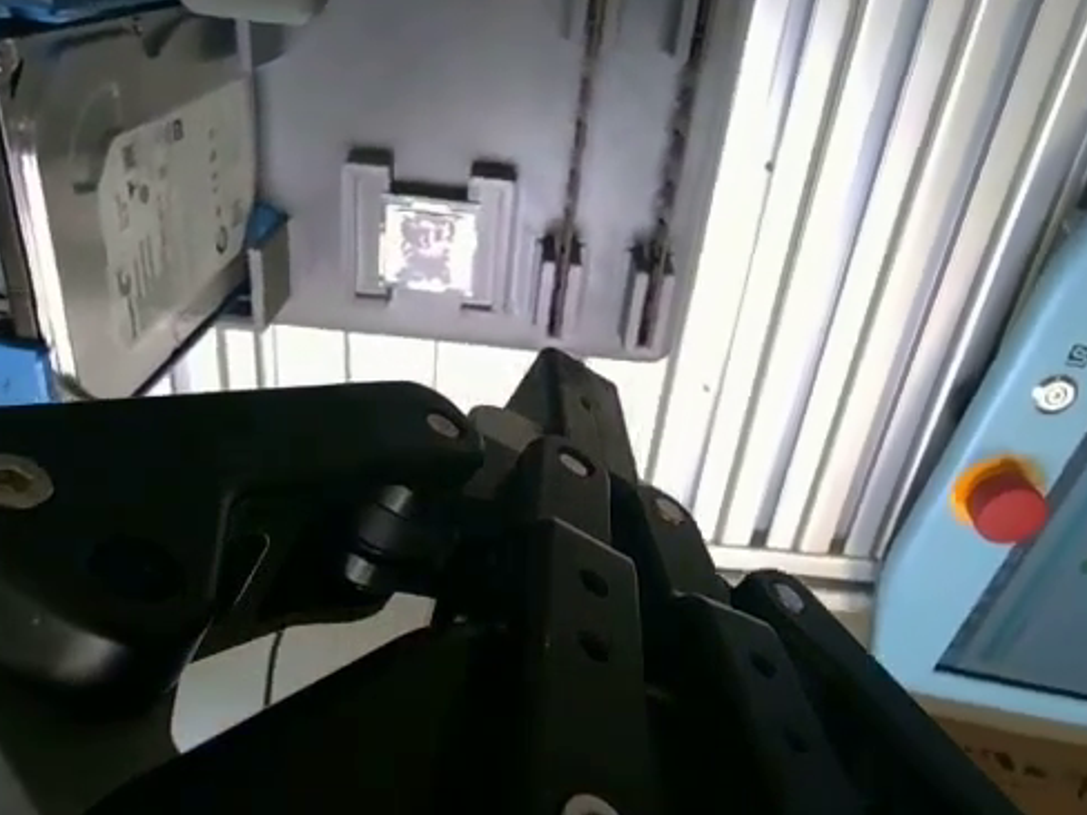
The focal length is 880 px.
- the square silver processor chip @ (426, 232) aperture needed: 38 millimeters.
